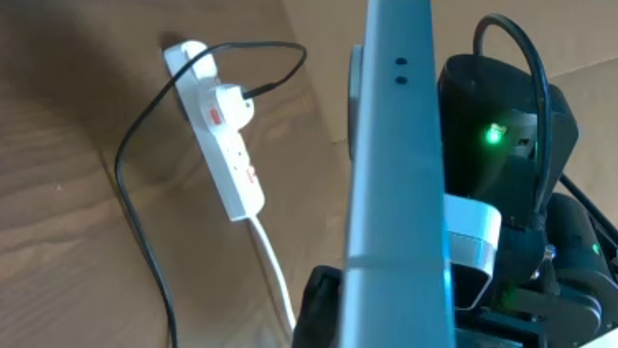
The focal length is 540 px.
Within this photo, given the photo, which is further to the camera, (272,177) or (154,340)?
(272,177)

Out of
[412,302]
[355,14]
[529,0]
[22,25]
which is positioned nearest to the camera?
[412,302]

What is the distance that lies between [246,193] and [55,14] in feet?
0.870

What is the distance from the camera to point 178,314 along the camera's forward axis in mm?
520

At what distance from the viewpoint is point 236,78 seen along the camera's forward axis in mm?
755

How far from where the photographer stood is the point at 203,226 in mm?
593

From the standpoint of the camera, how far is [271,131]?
807 mm

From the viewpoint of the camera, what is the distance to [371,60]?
0.103 metres

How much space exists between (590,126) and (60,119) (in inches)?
31.47

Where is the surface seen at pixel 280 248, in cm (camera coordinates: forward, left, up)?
(74.0, 3.6, -10.0)

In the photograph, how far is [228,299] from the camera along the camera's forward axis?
1.961 feet

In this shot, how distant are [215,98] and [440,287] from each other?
545 millimetres

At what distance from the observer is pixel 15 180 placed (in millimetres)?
405

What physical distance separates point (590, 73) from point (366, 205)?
913 millimetres

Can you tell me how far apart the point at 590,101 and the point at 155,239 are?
2.399 ft

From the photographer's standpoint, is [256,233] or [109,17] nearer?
[109,17]

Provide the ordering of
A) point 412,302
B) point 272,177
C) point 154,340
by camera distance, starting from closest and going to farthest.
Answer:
point 412,302
point 154,340
point 272,177

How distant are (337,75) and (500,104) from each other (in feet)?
2.612

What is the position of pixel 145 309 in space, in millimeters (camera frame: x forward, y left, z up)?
(483, 138, -116)

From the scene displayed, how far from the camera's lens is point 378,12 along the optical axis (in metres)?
0.114

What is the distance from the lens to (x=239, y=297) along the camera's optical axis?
61.8 cm

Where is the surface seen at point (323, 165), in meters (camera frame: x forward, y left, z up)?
(0.974, -0.029, 0.015)

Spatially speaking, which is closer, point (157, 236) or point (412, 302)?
point (412, 302)
